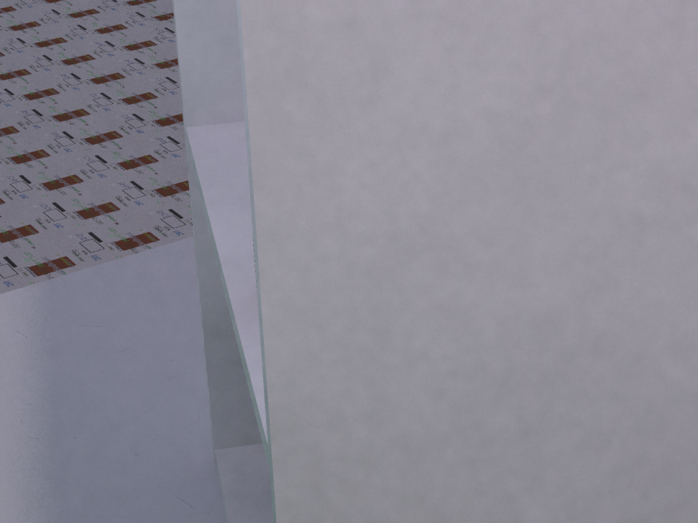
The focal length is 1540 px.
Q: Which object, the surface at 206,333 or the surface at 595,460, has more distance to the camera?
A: The surface at 206,333.
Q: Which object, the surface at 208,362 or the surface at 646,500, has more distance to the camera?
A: The surface at 208,362.
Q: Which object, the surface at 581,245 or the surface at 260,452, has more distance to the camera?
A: The surface at 260,452.
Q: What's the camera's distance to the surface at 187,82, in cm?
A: 115.2 centimeters.
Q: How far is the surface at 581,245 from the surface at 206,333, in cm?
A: 56.6 centimeters.
